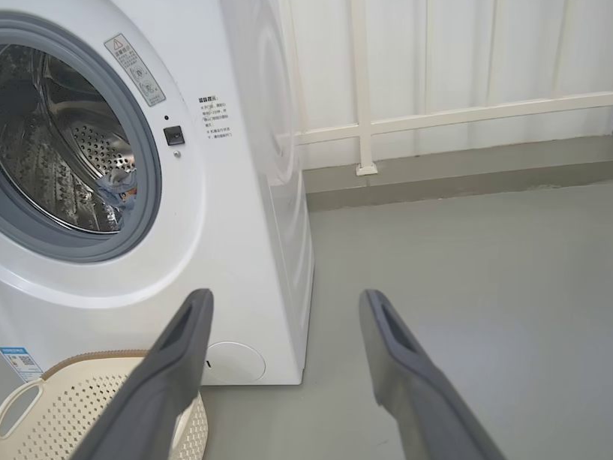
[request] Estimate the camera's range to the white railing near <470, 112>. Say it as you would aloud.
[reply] Forty-six inches.
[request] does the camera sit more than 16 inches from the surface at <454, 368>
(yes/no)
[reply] Yes.
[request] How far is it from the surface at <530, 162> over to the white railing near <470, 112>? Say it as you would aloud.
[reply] Nine inches.
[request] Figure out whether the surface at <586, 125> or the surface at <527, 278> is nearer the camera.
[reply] The surface at <527, 278>.
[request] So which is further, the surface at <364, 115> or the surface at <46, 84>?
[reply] The surface at <364, 115>.
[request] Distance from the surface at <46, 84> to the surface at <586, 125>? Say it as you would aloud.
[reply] Sixty-one inches.
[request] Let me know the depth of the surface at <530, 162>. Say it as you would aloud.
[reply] Forty-seven inches.
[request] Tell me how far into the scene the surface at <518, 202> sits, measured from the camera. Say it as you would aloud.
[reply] Forty-four inches.
